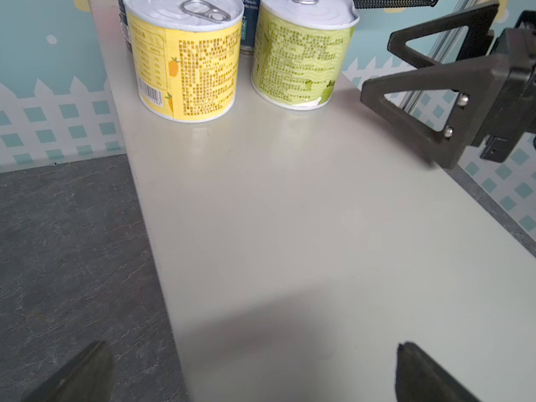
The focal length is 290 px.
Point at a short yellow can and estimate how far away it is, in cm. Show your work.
Location: (184, 12)
Endpoints: (132, 48), (238, 48)
Span in the image = 238 - 132 = 106 px
Actual span: about 6.8 cm
Distance from the camera = focal length * actual span / span in the image = 290 * 6.8 / 106 = 18.6 cm
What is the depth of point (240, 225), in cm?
15.9
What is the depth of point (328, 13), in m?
0.204
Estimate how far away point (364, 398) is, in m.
0.117
